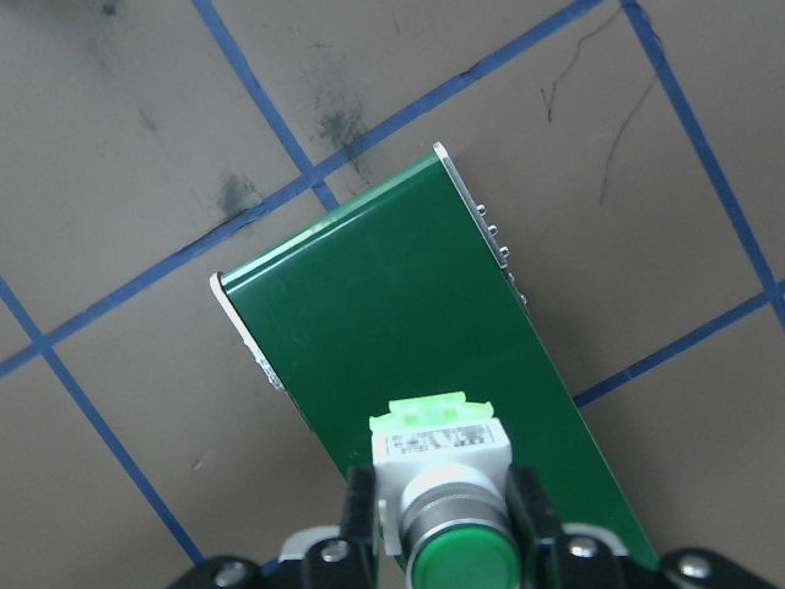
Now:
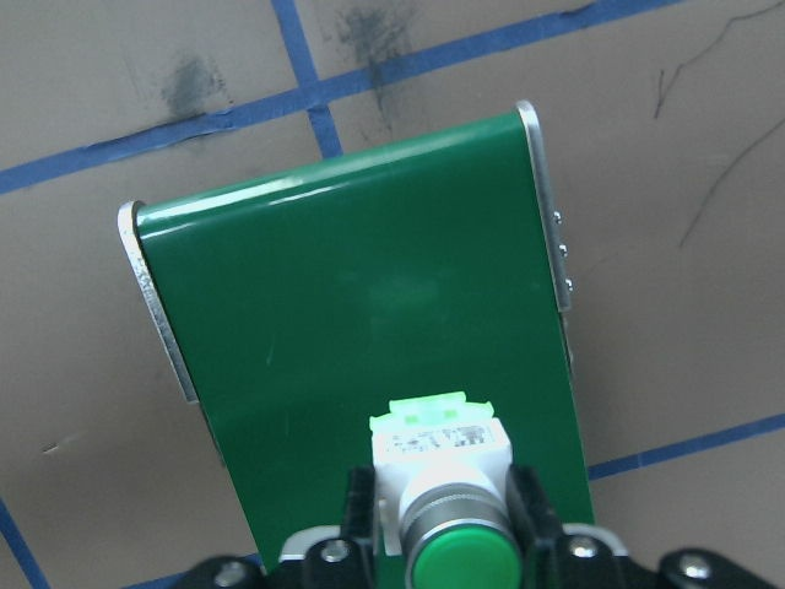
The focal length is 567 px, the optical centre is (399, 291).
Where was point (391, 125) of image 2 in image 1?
[369, 181]
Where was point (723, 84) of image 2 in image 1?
[590, 84]
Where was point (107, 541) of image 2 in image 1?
[250, 528]
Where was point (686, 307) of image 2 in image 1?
[621, 247]
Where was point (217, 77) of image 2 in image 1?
[249, 184]
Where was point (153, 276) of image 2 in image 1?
[241, 316]
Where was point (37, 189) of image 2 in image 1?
[153, 287]
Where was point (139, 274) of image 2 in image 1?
[231, 316]
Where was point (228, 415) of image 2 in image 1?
[306, 393]
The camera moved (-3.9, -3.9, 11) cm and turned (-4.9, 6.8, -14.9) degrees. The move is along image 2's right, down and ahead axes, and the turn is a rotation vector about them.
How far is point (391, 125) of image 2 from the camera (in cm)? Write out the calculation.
In image 1: (369, 181)
Lens distortion: small
Without the rotation = (369, 181) rotated by (4.9, -6.8, 14.9) degrees = (337, 116)
Parallax in x = 337 - 391 = -54 px
Pixels from centre = 337 - 399 = -62 px
Depth = (focal length · move right - pixels from centre · move ahead) / parallax = (567 · (-3.9) - (-62) · 11) / (-54) = (-2211.3 - (-682)) / (-54) = -1529.3 / (-54) = 28.3 cm
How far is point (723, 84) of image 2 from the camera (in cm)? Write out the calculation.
In image 1: (590, 84)
Lens distortion: small
Without the rotation = (590, 84) rotated by (4.9, -6.8, 14.9) degrees = (575, 85)
Parallax in x = 575 - 723 = -148 px
Pixels from centre = 575 - 399 = 176 px
Depth = (focal length · move right - pixels from centre · move ahead) / parallax = (567 · (-3.9) - 176 · 11) / (-148) = (-2211.3 - 1936) / (-148) = -4147.3 / (-148) = 28.0 cm
